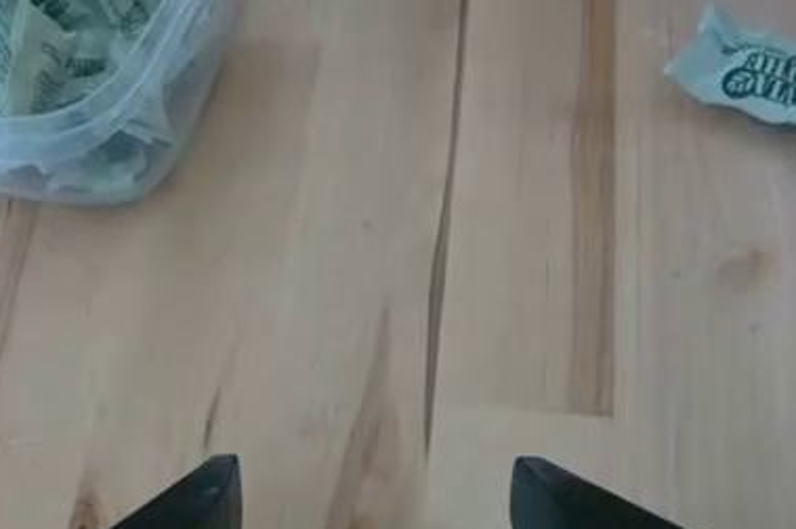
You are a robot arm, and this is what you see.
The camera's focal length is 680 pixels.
Right now, the sachet located at (790, 76) is 6.7 in from the gripper tips.
The lateral move that lines the hand up with the tub located at (28, 78) is 3.2 in left.
The forward offset of the tub located at (28, 78) from the gripper's fingertips along the gripper's pointing direction is 3.3 in.
